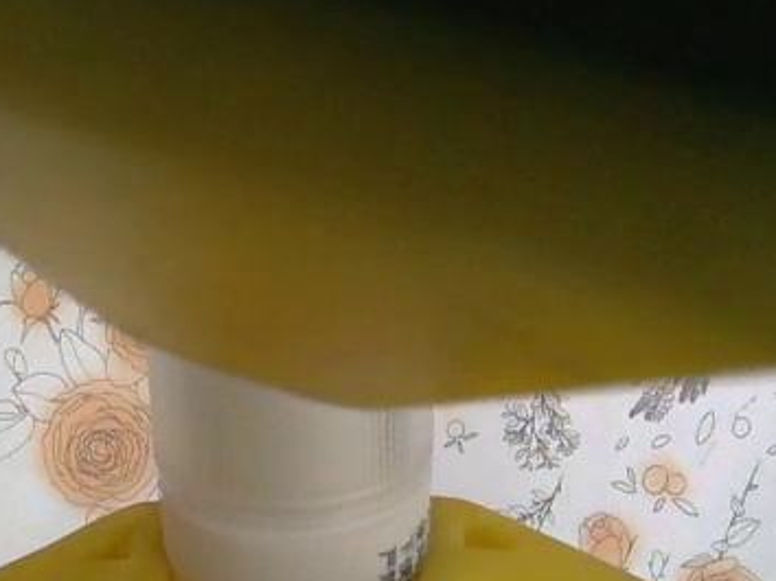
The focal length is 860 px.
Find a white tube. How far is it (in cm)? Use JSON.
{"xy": [286, 481], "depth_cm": 6.9}
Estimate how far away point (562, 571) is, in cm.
7.4
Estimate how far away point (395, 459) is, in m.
0.07
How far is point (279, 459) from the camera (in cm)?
6.9
